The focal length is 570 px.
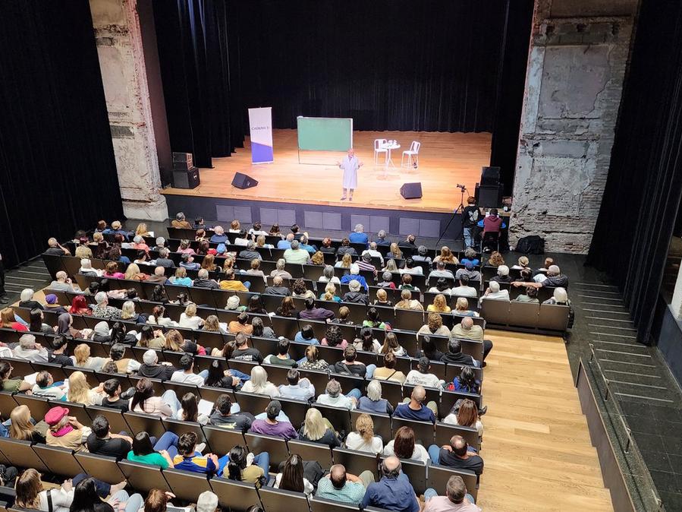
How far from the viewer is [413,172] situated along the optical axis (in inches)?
627

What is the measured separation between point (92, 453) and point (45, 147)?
9.69m

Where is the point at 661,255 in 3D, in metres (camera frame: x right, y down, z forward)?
(4.90, -0.01, 8.85)

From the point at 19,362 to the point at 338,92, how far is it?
16.6 meters

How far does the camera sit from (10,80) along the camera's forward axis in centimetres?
1153

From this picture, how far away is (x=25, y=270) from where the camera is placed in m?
12.0

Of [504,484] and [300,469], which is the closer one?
[300,469]

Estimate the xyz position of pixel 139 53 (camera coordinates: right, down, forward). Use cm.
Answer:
(-481, -482, 1333)

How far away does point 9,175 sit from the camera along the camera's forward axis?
11.8 metres

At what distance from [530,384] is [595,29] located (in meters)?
7.13

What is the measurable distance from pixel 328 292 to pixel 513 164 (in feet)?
24.4

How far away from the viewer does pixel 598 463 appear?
6229 millimetres

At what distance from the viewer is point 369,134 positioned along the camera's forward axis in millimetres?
20798

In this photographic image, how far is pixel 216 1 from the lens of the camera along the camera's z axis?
1702 centimetres

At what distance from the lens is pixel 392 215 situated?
13362mm

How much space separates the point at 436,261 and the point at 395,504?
5397mm

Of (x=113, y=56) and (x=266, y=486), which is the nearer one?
(x=266, y=486)

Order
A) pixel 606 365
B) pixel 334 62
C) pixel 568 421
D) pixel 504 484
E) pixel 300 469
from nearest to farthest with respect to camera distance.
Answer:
pixel 300 469
pixel 504 484
pixel 568 421
pixel 606 365
pixel 334 62

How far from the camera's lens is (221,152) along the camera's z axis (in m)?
17.9

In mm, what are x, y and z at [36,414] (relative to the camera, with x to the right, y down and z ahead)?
(-3287, 1704, 5988)

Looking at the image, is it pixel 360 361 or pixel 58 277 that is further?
pixel 58 277

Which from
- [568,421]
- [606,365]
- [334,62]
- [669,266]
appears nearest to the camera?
[568,421]

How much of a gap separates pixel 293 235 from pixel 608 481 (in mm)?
6979
